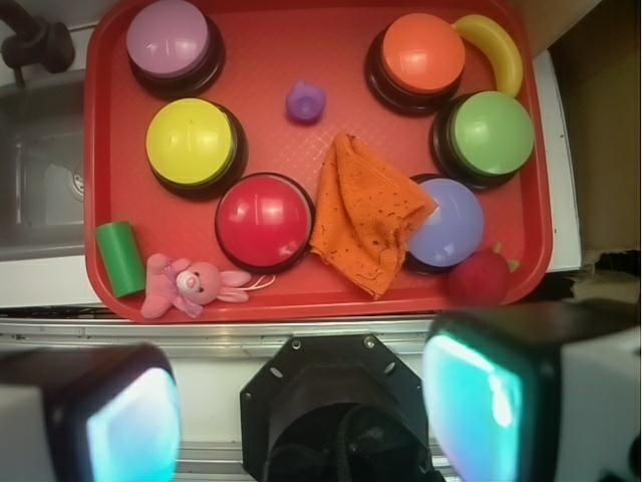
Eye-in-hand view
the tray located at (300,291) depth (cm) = 29
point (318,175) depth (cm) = 29
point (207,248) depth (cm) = 29
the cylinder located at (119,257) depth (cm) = 27
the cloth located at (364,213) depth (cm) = 26
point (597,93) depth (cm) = 28
